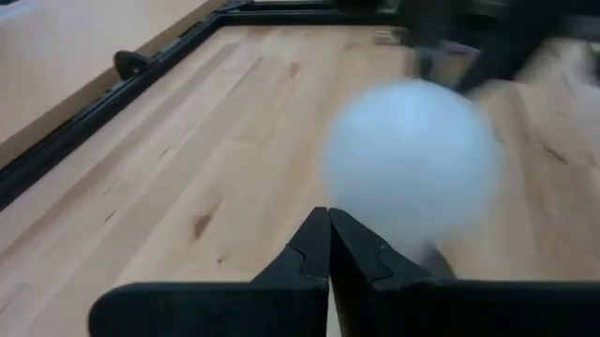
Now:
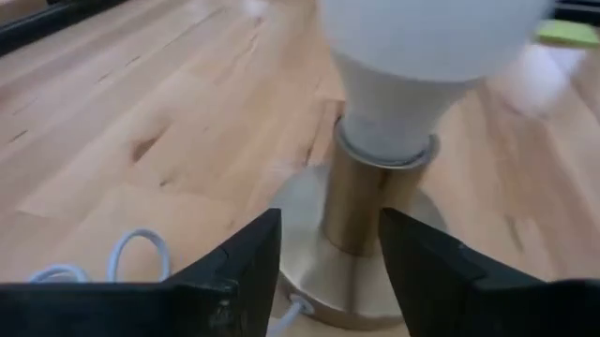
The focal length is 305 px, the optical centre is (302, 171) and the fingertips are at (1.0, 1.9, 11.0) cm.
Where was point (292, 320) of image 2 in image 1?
out of view
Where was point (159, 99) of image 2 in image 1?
[212, 171]
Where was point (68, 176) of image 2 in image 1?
[143, 259]
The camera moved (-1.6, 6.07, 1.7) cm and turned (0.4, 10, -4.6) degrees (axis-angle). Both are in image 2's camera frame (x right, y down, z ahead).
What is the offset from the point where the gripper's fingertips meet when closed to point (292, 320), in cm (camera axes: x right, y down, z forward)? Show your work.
Match in image 1: out of view, so can't triangulate
Estimated depth ≈ 15.4 cm
Right of the camera = (x − centre x) × depth / focal length = (292 − 302) × 15.4 / 305 = -0.5 cm
Down from the camera = (y − centre y) × depth / focal length = (320 − 171) × 15.4 / 305 = 7.5 cm
From the fingertips = (right, down, depth) − fingertips = (-0.5, 7.5, 15.4) − (1.0, 1.9, 11.0) = (-1.5, 5.6, 4.4) cm
Between the fingers? no
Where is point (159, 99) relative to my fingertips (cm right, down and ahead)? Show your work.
Match in image 1: (212, 171)
Lens distortion: small
Without the rotation = (212, 171) rotated by (-0.4, -10, 4.6) degrees = (151, 163)
Shift in y = 163 − 99 = 64 px
Pixels from centre = 163 − 171 = -8 px
Depth = (focal length × move down − pixels from centre × move ahead) / shift = (305 × 6.07 − (-8) × 1.7) / 64 = (1851.35 − (-13.6)) / 64 = 1864.95 / 64 = 29.1 cm
Right of the camera = (x − centre x) × depth / focal length = (159 − 302) × 29.1 / 305 = -13.6 cm
Down from the camera = (y − centre y) × depth / focal length = (99 − 171) × 29.1 / 305 = -6.9 cm
From the fingertips = (right, down, depth) − fingertips = (-13.6, -6.9, 29.1) − (1.0, 1.9, 11.0) = (-14.6, -8.8, 18.1) cm
Between the fingers? no
